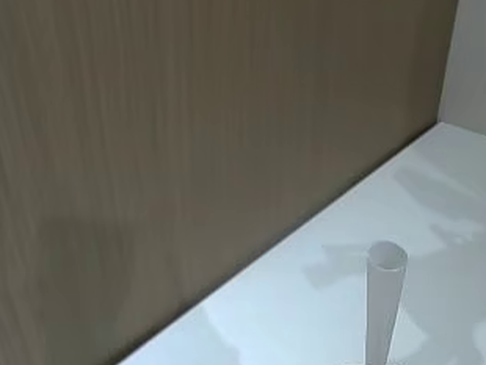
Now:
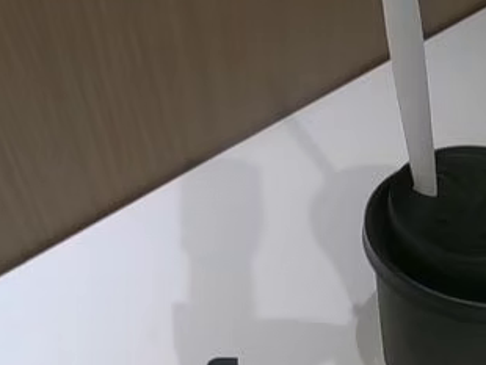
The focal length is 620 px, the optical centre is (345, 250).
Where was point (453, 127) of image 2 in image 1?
[349, 317]
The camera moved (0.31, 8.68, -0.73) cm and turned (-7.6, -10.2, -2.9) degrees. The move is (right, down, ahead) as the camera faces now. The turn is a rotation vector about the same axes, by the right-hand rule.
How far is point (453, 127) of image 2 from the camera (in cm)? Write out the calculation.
In image 1: (349, 317)
Lens distortion: small
With the camera's turn undone = (349, 317) rotated by (7.6, 10.2, 2.9) degrees = (459, 238)
Parallax in y = 238 - 127 = 111 px
Pixels from centre = 238 - 250 = -12 px
Depth = (focal length · move down - pixels from centre · move ahead) / parallax = (620 · 8.68 - (-12) · (-0.73)) / 111 = (5381.6 - 8.76) / 111 = 5372.84 / 111 = 48.4 cm
